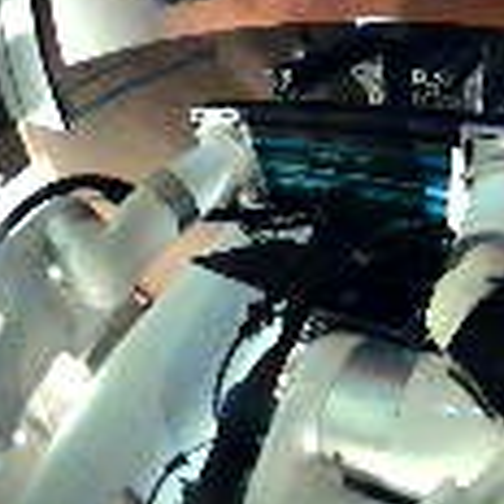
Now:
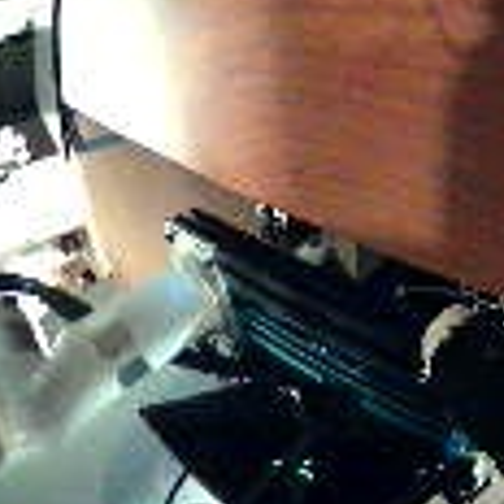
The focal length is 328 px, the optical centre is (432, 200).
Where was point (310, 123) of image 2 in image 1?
out of view
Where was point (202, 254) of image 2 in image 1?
[228, 119]
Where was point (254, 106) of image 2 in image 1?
out of view
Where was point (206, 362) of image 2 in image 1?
[236, 215]
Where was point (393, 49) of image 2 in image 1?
out of view
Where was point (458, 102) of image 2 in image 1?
out of view
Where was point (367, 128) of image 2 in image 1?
out of view
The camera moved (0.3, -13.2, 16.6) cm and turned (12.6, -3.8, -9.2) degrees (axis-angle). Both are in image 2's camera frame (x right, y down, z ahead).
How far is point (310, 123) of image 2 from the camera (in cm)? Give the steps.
In image 1: out of view, so can't triangulate
Depth by eye ≈ 14.2 cm
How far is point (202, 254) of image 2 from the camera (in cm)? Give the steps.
In image 1: (228, 119)
Lens distortion: too large to triangulate
Depth by eye ≈ 33.9 cm
